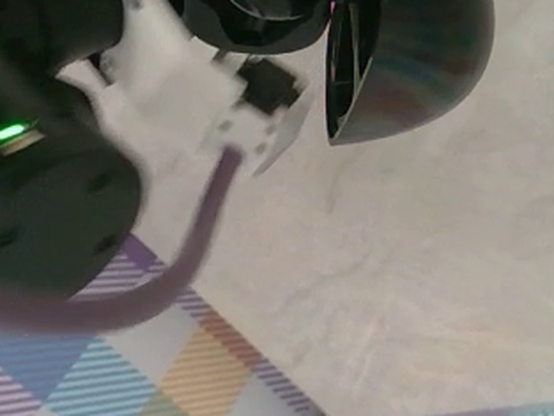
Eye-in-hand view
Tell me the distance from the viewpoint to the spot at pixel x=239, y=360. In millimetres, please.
834 millimetres

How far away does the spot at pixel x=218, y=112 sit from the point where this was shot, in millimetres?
239 millimetres

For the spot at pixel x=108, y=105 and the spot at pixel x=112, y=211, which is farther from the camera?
the spot at pixel x=108, y=105

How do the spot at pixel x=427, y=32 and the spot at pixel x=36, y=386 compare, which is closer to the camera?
the spot at pixel x=427, y=32

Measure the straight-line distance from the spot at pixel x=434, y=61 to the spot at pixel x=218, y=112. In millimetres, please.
171 millimetres

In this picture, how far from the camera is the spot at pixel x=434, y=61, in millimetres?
73 millimetres

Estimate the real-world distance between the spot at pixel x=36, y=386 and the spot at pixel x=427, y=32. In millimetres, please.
699 millimetres

